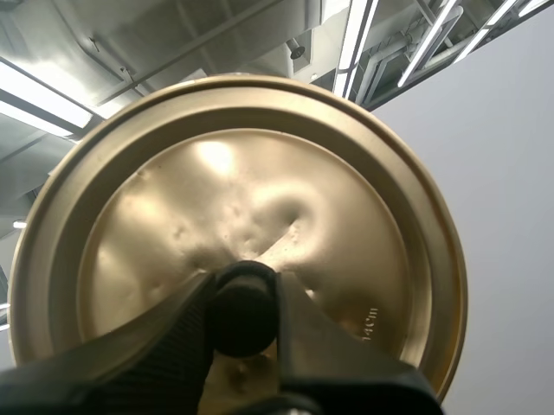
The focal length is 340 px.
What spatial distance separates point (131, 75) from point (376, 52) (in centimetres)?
248.0

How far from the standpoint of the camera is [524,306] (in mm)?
480

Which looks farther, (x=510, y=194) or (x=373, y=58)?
(x=373, y=58)

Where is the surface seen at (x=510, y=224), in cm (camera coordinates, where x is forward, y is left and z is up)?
(50.1, -34.2, -2.9)

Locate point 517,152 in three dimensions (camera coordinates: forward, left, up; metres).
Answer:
(0.511, -0.360, 0.081)

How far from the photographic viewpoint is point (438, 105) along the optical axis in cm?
56.7

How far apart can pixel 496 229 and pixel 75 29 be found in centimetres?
214.9

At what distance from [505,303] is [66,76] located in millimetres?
2380

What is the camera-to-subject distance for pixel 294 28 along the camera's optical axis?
2.318m

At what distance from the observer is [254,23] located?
7.097 ft

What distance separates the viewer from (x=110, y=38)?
1.882m

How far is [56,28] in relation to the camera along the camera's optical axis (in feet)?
5.745

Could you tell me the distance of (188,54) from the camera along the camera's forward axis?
218.5 cm

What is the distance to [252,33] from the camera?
7.290 ft

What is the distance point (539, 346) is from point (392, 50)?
3.619 metres

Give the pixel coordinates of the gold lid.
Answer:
(260, 190)

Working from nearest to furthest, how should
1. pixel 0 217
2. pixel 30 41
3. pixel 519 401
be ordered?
1. pixel 519 401
2. pixel 30 41
3. pixel 0 217

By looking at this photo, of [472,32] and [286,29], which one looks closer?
[286,29]
